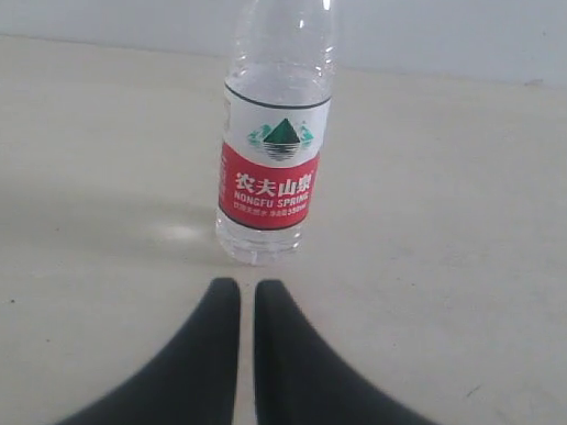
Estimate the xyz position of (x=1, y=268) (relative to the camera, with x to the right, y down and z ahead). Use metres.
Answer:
(-0.181, 0.036, 0.343)

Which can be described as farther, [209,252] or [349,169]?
[349,169]

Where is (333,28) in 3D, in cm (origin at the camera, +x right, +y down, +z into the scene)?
(5.9, -21.8, 63.8)

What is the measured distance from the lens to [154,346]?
31.2cm

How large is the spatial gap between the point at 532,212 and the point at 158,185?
0.311 m

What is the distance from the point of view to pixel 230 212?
0.354m

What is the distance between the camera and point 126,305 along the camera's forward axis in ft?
1.089

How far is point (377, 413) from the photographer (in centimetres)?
6.7

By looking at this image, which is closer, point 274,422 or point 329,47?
point 274,422

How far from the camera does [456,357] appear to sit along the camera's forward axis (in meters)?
0.336

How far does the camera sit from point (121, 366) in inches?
11.76

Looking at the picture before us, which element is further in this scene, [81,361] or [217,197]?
[217,197]

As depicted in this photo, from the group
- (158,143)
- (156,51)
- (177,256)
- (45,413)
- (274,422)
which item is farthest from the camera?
(156,51)

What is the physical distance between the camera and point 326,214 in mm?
430

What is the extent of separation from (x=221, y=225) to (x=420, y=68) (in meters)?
0.412

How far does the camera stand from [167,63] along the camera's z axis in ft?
2.042

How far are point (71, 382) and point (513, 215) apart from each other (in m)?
0.358

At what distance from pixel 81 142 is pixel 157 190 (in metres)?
0.097

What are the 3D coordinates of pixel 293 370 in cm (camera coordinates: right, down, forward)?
(0.1, 2.3, 7.8)

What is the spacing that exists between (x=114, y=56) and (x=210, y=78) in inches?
4.73

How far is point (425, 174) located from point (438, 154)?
0.043 m

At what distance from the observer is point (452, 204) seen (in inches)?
18.17

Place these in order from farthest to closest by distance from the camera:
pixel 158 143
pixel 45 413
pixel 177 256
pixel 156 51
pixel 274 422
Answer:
pixel 156 51 → pixel 158 143 → pixel 177 256 → pixel 45 413 → pixel 274 422
